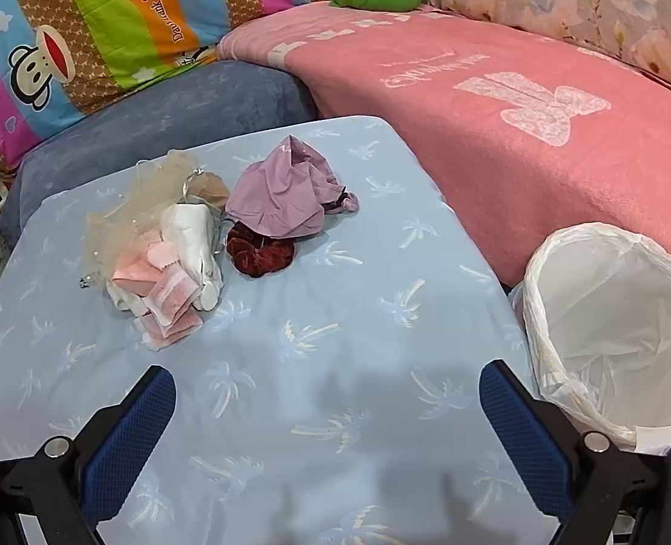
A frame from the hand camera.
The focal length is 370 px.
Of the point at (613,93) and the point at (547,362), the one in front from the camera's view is the point at (547,362).
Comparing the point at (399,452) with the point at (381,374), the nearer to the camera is the point at (399,452).
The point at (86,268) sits 40.2 cm from the camera.
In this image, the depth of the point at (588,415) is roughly 21.8 cm.
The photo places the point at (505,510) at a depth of 20.0 cm.
